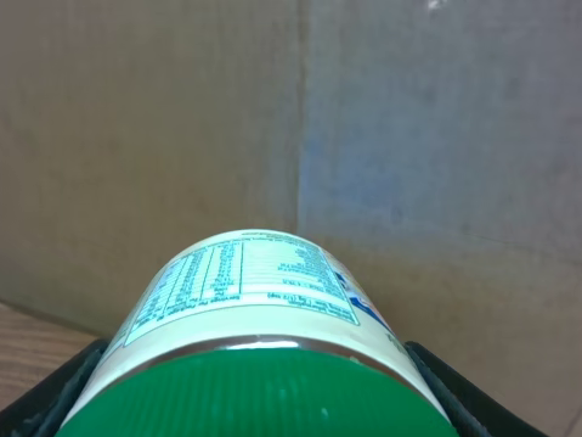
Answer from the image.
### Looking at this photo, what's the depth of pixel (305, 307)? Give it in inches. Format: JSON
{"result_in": 2.8}

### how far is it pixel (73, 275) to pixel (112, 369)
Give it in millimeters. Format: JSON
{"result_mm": 255}

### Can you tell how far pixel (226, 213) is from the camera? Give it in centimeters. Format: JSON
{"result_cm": 21.1}

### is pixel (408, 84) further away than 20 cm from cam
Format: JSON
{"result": false}

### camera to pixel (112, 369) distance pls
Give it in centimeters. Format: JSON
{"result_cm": 6.5}

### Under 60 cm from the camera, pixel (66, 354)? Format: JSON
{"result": true}

